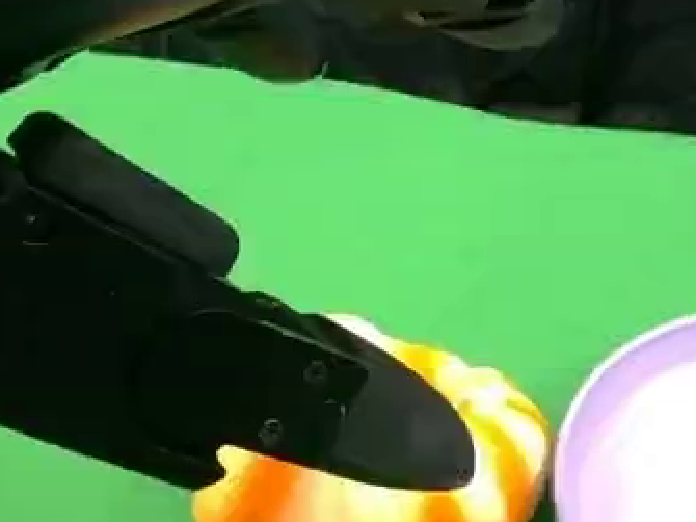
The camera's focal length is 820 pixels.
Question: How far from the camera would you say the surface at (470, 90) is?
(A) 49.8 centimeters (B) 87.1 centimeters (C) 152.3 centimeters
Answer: B

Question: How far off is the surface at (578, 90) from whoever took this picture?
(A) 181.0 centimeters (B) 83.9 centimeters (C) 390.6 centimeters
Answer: B

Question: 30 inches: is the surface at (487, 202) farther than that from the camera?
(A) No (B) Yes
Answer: A

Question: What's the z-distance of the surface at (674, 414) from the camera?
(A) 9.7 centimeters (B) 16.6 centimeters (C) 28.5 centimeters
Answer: C

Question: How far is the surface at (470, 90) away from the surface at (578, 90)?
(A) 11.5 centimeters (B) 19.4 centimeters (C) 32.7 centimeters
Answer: A

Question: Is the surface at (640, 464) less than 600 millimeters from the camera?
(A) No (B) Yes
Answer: B

